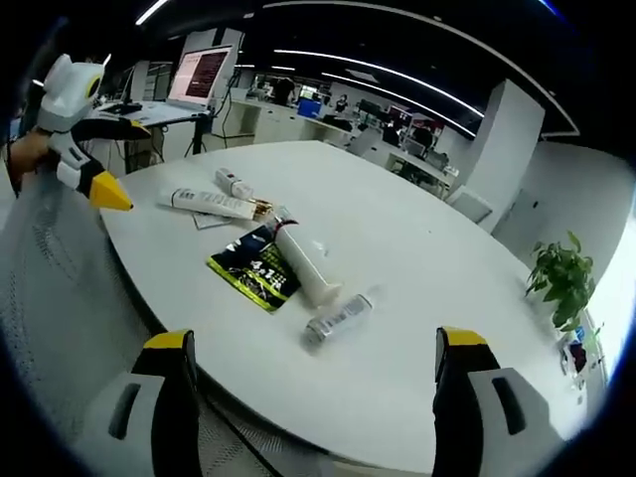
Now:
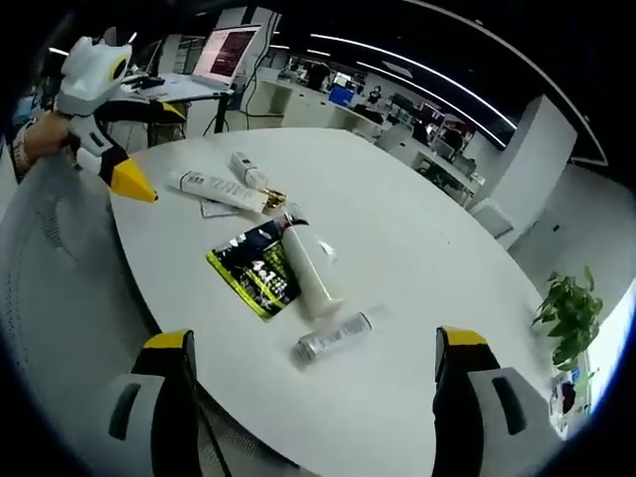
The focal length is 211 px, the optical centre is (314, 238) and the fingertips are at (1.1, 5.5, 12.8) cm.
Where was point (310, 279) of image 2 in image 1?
[308, 272]
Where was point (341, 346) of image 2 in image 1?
[347, 326]
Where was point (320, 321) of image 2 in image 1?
[322, 308]
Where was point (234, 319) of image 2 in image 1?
[240, 315]
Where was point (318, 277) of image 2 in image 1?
[315, 268]
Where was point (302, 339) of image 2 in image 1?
[310, 323]
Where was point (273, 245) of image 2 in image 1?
[268, 247]
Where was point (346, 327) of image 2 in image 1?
[348, 308]
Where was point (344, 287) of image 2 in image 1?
[340, 273]
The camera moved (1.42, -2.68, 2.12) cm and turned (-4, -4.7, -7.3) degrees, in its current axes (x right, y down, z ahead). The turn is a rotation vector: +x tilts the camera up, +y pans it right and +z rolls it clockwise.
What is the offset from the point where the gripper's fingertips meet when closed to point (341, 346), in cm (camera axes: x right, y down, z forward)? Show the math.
Match in image 1: (347, 326)
Lens distortion: too large to triangulate
Estimated depth ≈ 19.7 cm
Right of the camera ≈ 2.8 cm
Down from the camera ≈ 11.2 cm
Offset = (right, down, depth) - fingertips = (2.8, 11.2, 19.7) - (1.1, 5.5, 12.8) = (1.7, 5.7, 6.9) cm
Between the fingers? no
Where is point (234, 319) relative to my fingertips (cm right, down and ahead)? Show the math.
Match in image 1: (240, 315)
Lens distortion: too large to triangulate
Estimated depth ≈ 20.5 cm
Right of the camera ≈ -8.8 cm
Down from the camera ≈ 8.8 cm
Offset = (right, down, depth) - fingertips = (-8.8, 8.8, 20.5) - (1.1, 5.5, 12.8) = (-9.9, 3.3, 7.7) cm
Between the fingers? no
